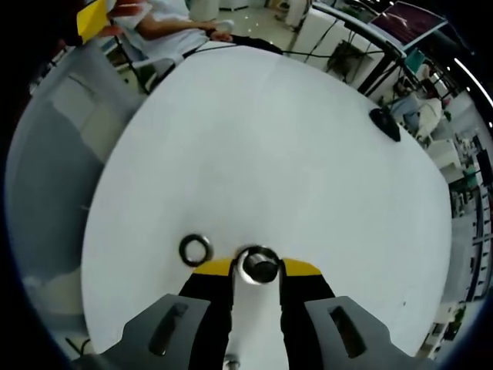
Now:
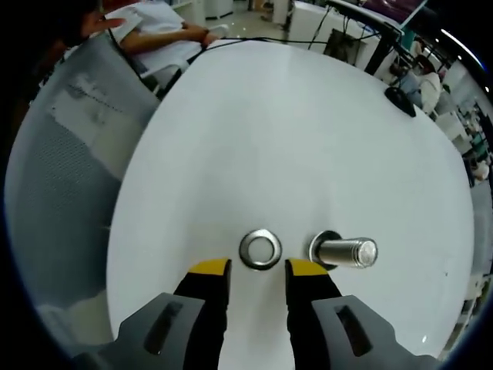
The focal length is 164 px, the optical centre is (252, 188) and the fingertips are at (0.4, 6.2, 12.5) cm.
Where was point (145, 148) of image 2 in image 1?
[127, 144]
